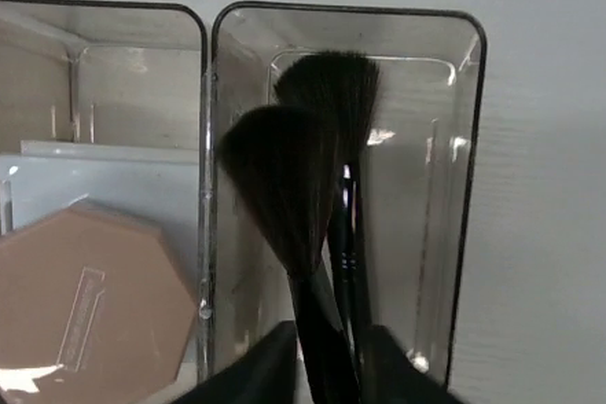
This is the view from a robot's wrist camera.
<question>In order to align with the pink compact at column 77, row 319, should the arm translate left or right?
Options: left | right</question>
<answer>left</answer>
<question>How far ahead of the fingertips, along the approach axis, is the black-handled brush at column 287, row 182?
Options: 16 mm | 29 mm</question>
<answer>29 mm</answer>
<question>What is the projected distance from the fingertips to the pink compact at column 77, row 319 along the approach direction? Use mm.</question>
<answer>10 mm</answer>
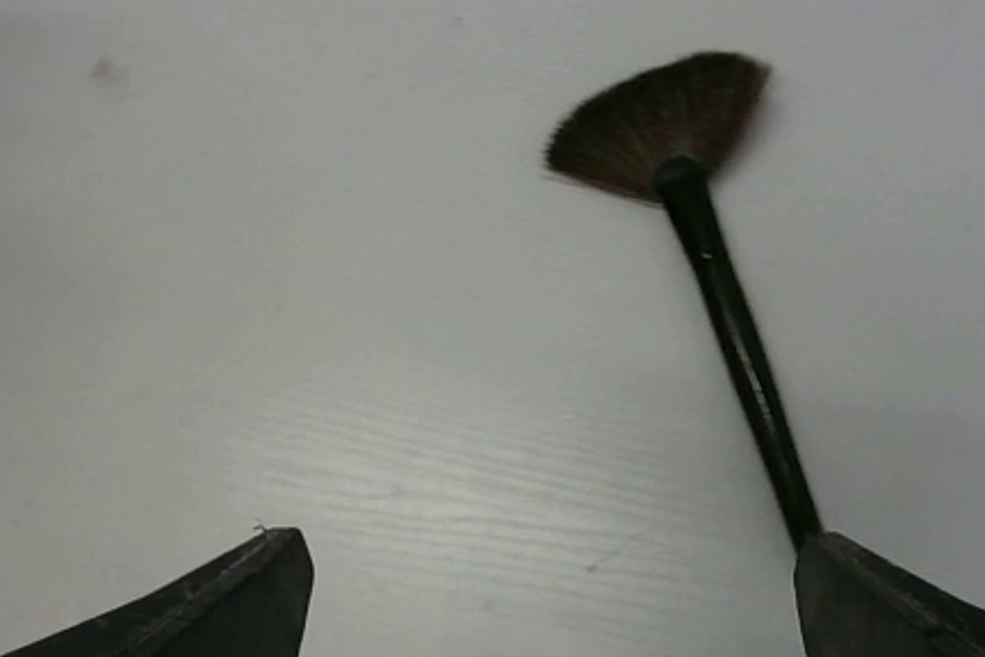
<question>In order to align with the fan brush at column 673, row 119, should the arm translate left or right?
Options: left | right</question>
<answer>right</answer>
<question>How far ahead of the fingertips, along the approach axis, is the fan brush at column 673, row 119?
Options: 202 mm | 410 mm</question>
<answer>202 mm</answer>
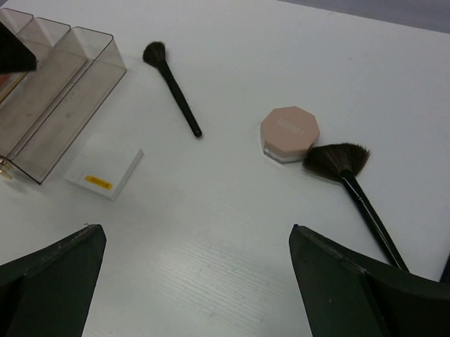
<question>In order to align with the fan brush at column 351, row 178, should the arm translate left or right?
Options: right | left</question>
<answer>right</answer>
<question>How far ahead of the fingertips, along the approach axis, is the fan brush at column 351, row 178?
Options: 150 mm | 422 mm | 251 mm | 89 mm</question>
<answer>150 mm</answer>
